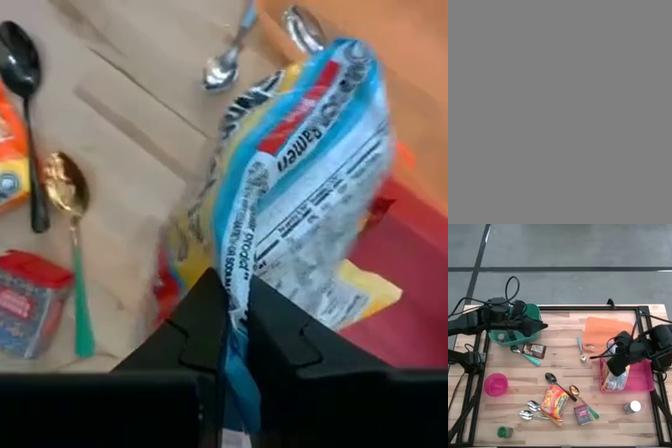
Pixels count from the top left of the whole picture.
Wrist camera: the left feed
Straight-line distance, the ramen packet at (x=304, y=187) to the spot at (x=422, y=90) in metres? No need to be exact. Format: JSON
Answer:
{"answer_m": 0.30}
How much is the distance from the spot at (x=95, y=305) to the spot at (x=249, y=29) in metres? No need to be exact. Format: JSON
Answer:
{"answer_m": 0.30}
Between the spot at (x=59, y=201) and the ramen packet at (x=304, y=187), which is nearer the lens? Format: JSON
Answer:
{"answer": "ramen packet at (x=304, y=187)"}
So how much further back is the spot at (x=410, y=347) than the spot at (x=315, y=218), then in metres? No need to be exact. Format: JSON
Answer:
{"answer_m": 0.24}
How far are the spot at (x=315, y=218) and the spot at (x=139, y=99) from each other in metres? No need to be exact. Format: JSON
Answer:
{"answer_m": 0.30}
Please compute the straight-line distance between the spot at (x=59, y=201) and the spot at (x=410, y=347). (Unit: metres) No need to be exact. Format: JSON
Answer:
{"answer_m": 0.35}
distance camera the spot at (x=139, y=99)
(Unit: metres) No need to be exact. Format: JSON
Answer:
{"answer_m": 0.38}
